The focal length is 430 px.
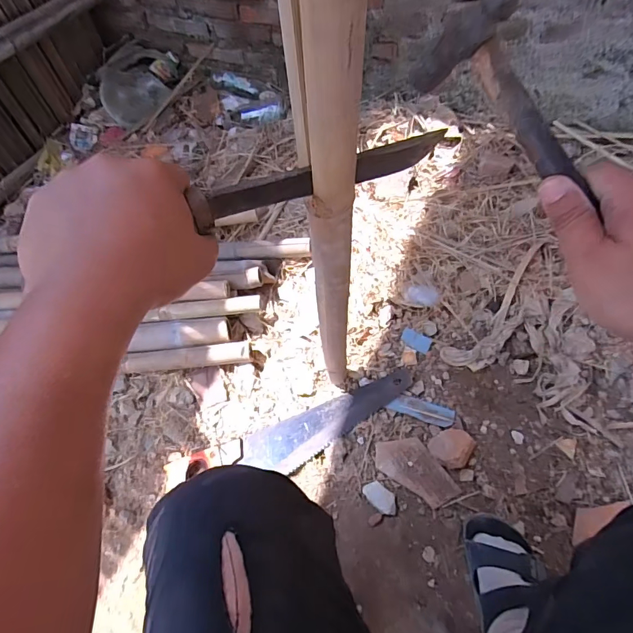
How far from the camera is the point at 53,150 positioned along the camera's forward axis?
4.659 feet

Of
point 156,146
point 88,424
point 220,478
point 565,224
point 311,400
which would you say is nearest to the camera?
point 88,424

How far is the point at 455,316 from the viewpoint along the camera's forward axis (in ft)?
3.04

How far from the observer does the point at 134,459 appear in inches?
33.12

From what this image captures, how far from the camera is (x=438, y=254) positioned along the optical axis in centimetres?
100.0

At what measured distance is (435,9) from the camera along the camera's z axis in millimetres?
1190

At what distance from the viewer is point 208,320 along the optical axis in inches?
35.37

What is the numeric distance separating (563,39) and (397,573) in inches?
52.51

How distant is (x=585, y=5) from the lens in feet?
3.53

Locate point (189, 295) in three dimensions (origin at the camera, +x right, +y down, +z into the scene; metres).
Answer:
(-0.265, -0.044, 0.904)

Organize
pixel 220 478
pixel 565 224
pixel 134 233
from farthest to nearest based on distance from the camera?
pixel 220 478
pixel 565 224
pixel 134 233

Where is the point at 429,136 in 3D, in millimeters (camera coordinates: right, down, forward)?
(97, -155, 372)

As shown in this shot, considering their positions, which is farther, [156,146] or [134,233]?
[156,146]

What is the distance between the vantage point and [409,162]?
38.0 cm

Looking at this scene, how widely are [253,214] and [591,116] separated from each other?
3.316 feet

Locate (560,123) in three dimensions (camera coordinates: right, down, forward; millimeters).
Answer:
(690, -548, 1225)

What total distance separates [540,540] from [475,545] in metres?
0.12

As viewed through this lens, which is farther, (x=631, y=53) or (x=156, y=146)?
(x=156, y=146)

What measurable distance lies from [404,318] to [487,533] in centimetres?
43.1

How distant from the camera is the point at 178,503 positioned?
1.278 feet

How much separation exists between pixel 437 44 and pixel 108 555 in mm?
1481

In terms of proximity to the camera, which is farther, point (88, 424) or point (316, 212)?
point (316, 212)

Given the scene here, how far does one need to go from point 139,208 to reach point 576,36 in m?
1.35
